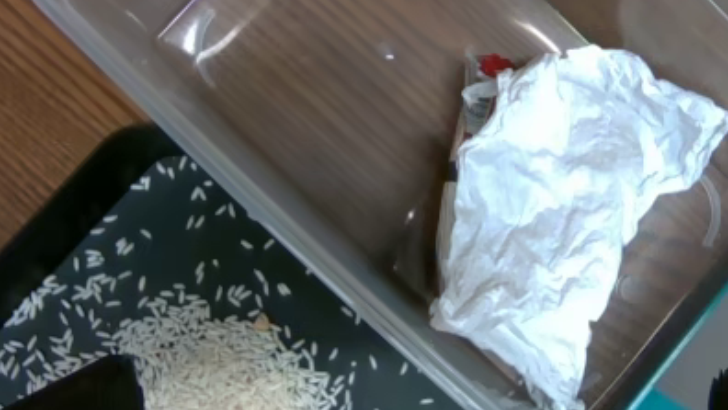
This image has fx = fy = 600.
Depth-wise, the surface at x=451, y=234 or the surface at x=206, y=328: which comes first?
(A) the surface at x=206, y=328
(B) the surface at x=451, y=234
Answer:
B
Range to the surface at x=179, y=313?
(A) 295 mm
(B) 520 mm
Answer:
A
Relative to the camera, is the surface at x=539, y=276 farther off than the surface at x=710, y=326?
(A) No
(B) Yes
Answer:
A
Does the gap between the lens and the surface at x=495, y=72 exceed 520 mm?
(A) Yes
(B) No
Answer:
B
